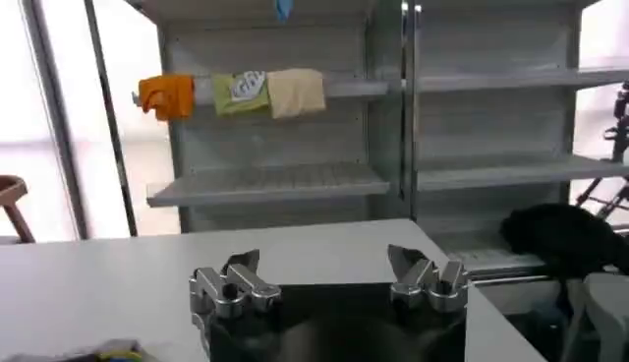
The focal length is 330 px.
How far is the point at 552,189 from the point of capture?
1.667 meters

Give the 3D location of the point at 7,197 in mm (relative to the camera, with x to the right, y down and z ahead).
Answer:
(-1381, 45, 1432)

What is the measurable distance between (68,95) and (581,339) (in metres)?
2.466

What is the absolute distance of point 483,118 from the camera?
1583 millimetres

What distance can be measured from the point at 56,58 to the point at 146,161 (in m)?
0.676

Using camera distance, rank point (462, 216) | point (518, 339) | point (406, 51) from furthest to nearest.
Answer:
point (462, 216)
point (406, 51)
point (518, 339)

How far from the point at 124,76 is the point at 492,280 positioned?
6.452 feet

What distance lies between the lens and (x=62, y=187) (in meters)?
1.828

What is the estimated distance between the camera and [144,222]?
1.854m

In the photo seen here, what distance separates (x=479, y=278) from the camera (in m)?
1.289

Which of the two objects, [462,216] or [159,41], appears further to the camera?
[462,216]

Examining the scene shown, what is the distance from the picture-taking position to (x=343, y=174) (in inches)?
54.50

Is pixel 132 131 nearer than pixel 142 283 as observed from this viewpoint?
No

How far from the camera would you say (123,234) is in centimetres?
188.5

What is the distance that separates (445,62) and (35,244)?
5.312ft

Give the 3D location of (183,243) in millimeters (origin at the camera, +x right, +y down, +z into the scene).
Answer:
(-264, 110, 635)

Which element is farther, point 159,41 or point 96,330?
point 159,41

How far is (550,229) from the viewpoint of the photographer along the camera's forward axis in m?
1.309

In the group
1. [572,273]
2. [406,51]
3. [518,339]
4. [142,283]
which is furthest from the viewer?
[572,273]

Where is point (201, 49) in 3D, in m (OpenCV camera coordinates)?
(-0.528, -0.622, 1.469)

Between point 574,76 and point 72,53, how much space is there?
230.3cm

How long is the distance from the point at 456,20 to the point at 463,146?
0.581 metres

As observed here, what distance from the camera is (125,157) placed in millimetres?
1767
